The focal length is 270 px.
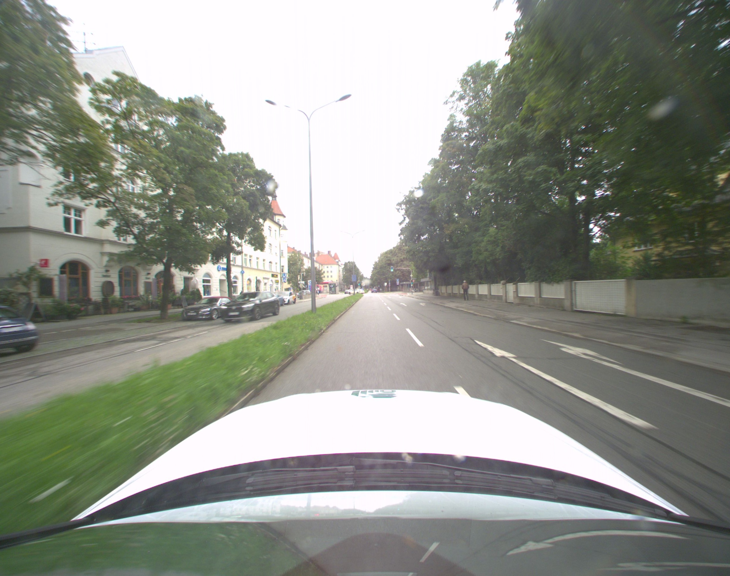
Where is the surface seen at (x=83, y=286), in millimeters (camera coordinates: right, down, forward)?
(-19928, -20, 18976)

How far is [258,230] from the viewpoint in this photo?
25.1 meters

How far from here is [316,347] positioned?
7131 millimetres

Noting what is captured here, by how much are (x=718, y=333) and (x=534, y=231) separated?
10.9m

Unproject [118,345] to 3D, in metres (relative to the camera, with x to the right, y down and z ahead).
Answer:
(-8.18, 1.90, 8.87)

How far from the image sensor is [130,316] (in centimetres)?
1835

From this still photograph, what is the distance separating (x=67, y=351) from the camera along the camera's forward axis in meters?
8.43

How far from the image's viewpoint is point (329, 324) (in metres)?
10.9

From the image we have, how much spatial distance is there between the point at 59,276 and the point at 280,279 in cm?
4326

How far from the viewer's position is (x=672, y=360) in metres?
5.75

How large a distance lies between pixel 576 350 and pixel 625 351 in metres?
1.04

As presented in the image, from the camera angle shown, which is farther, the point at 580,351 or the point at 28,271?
the point at 28,271

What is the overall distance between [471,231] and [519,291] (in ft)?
33.5

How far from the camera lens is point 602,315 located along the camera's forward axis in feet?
38.5

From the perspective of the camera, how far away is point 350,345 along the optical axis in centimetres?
728

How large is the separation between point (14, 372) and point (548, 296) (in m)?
21.0

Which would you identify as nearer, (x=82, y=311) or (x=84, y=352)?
(x=84, y=352)

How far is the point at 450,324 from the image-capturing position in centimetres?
1111

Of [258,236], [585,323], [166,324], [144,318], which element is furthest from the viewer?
[258,236]

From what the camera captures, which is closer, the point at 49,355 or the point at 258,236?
the point at 49,355

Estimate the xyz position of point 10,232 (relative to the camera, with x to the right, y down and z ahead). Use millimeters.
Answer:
(-21041, -3112, 16000)

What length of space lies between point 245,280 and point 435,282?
29888 millimetres

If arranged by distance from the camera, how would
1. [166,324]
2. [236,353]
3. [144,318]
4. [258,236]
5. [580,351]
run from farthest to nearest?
[258,236]
[144,318]
[166,324]
[580,351]
[236,353]
